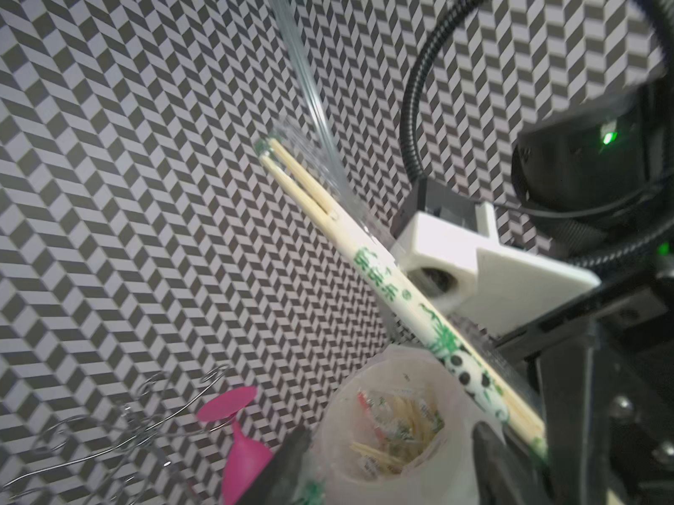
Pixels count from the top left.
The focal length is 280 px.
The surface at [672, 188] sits 12 cm from the camera.
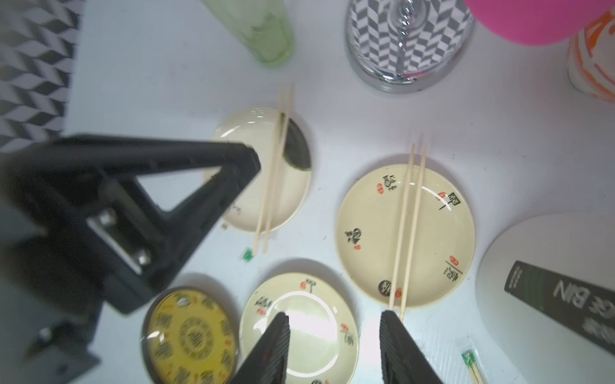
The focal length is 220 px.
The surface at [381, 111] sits 26 cm from the camera.
